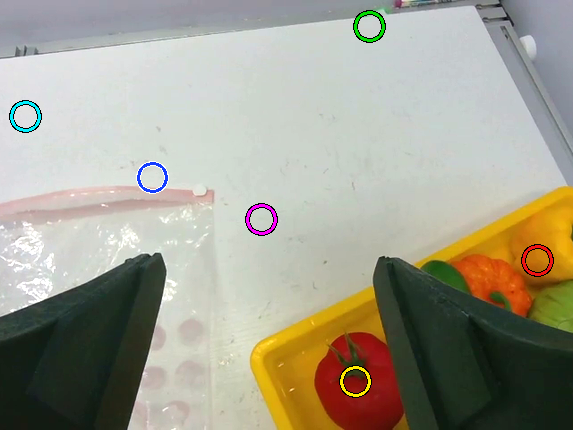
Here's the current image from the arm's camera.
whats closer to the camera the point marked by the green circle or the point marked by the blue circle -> the point marked by the blue circle
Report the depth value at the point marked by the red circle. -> 37.4cm
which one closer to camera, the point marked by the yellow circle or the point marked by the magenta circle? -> the point marked by the yellow circle
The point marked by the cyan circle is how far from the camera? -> 49.6cm
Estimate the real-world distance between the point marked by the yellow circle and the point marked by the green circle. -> 49.3cm
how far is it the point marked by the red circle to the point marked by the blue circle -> 42.2cm
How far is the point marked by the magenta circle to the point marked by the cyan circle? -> 34.4cm
